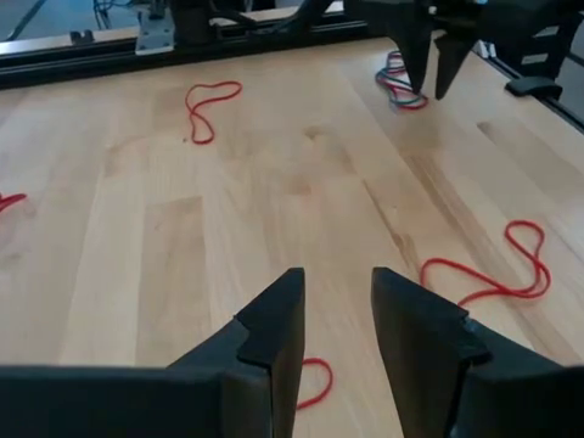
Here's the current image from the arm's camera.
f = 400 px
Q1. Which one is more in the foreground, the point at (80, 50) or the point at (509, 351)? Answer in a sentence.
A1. The point at (509, 351) is closest.

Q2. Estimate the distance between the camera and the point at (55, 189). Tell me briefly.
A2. 36.6 centimetres, roughly.

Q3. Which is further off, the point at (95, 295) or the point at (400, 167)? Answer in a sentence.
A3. The point at (400, 167) is farther.

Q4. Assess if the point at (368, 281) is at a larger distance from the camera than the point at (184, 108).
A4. No

